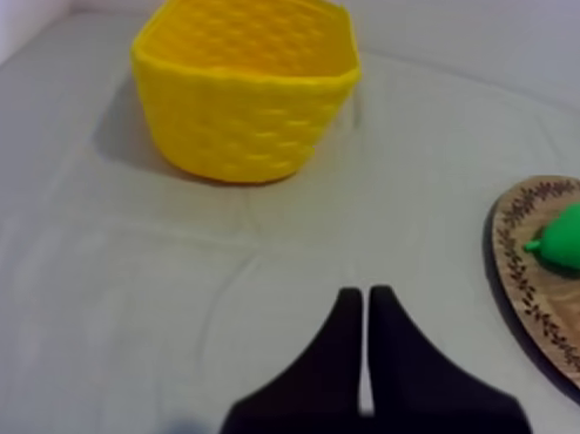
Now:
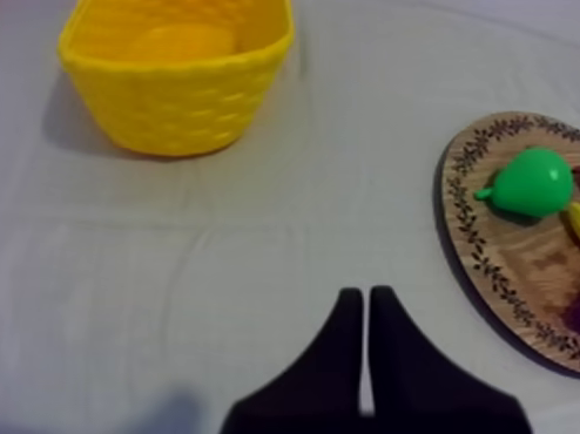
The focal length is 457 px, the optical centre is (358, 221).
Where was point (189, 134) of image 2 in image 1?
[248, 157]
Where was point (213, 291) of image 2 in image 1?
[259, 313]
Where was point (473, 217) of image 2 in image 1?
[523, 267]
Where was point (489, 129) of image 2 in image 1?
[534, 189]
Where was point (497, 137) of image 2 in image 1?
[542, 197]
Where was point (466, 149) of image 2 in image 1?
[514, 205]
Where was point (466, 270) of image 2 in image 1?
[518, 314]
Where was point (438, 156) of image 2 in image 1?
[487, 210]
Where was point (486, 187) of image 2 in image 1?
[534, 239]
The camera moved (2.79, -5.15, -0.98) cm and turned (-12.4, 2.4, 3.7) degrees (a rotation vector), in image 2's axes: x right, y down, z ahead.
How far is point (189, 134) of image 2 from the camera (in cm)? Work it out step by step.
Same point in image 1: (248, 157)
Lens distortion: too large to triangulate
Depth ≈ 35.5 cm
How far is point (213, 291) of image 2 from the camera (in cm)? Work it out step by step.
Same point in image 1: (259, 313)
Lens distortion: too large to triangulate
Depth ≈ 33.0 cm
